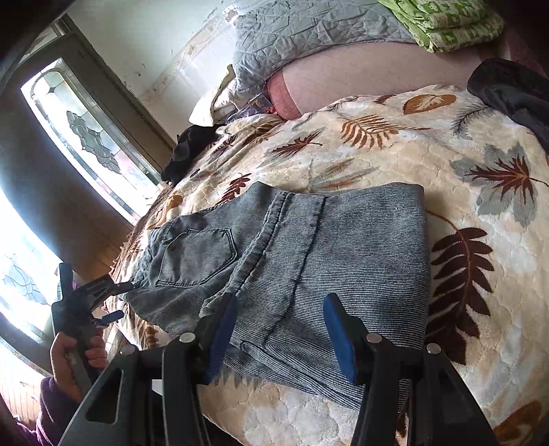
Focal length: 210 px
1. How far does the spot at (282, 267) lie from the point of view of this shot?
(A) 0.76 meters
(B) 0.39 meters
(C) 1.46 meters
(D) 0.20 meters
D
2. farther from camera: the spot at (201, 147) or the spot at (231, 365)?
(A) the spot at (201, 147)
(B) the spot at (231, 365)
A
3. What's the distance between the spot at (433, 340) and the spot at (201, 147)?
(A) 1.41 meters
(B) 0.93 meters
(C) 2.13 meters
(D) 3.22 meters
B
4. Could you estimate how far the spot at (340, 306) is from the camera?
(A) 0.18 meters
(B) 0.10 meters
B
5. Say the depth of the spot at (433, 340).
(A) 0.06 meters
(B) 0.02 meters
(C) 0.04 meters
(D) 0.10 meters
D
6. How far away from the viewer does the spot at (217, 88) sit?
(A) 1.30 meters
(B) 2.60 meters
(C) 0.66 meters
C
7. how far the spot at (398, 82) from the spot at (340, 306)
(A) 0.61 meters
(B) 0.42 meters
A
